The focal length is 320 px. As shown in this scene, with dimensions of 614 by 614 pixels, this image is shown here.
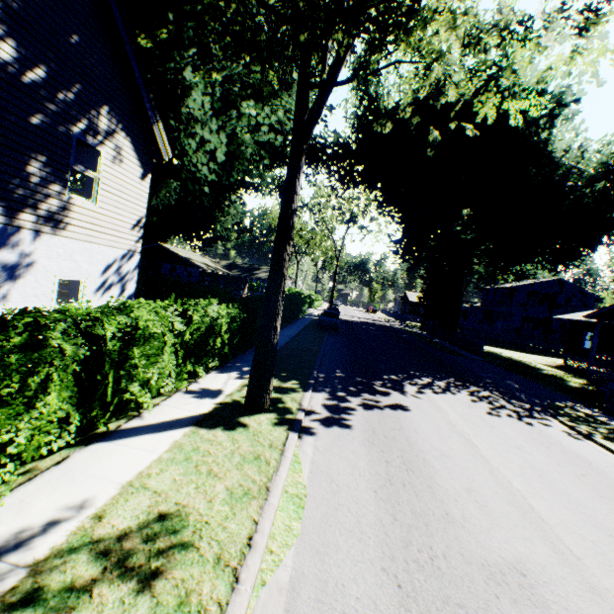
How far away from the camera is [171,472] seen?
485 cm

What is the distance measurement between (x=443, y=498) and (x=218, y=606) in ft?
13.5

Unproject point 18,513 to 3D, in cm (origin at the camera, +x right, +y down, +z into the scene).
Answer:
(-335, 240, 365)

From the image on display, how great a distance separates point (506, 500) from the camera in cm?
581

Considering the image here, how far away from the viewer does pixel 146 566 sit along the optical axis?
328cm

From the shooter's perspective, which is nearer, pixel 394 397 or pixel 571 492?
pixel 571 492

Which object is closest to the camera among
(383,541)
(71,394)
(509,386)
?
(383,541)

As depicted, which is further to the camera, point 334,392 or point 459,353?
point 459,353

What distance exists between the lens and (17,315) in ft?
16.3

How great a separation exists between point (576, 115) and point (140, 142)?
33460 mm

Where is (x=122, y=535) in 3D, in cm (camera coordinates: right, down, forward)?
(-211, 260, 359)

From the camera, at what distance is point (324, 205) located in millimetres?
53556

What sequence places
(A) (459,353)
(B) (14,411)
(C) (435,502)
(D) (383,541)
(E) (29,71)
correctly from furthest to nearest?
1. (A) (459,353)
2. (E) (29,71)
3. (C) (435,502)
4. (D) (383,541)
5. (B) (14,411)

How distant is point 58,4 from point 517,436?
15481 mm

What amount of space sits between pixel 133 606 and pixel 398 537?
10.8 feet

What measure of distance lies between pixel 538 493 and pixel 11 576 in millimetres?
8045

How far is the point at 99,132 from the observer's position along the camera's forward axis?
324 inches

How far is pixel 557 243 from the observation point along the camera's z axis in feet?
101

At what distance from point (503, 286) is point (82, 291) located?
167 feet

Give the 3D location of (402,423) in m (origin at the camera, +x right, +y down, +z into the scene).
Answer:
(2.62, 3.19, 8.71)

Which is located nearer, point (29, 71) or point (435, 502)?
point (435, 502)

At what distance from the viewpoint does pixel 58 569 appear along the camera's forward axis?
3096mm

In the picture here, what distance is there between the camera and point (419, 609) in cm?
345
